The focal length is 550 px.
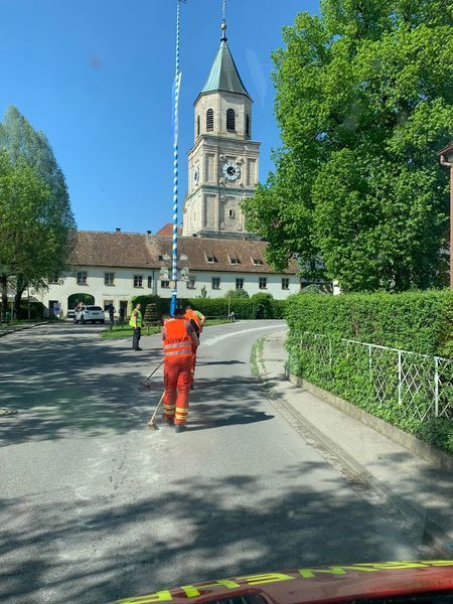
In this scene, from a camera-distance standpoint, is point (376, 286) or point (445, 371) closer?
point (445, 371)

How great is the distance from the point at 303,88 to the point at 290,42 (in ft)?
10.1

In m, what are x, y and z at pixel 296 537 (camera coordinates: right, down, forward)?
(0.56, 1.88, 4.41)

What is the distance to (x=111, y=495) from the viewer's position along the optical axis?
5344 mm

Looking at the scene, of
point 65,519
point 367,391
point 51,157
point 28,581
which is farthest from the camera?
point 51,157

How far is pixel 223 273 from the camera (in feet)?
215

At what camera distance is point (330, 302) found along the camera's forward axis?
1153 centimetres

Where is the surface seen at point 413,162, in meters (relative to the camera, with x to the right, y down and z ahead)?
(6.20, -4.63, 18.30)

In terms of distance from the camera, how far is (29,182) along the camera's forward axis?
3603 centimetres

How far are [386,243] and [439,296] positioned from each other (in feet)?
36.9

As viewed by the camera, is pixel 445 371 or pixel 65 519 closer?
pixel 65 519

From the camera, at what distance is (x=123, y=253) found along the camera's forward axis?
2515 inches

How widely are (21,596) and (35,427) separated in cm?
512

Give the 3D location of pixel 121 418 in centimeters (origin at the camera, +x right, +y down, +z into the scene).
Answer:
(-175, 194, 919)

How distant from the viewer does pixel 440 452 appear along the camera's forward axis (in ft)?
20.6

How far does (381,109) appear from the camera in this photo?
18672mm

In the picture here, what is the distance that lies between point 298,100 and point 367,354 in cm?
1474

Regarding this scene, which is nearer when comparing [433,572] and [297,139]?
[433,572]

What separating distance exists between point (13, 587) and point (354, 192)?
16.5m

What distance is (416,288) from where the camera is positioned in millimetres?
18516

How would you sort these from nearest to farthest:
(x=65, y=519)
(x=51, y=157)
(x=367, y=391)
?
(x=65, y=519), (x=367, y=391), (x=51, y=157)

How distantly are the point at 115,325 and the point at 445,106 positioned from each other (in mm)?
29090

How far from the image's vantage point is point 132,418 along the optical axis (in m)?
9.21
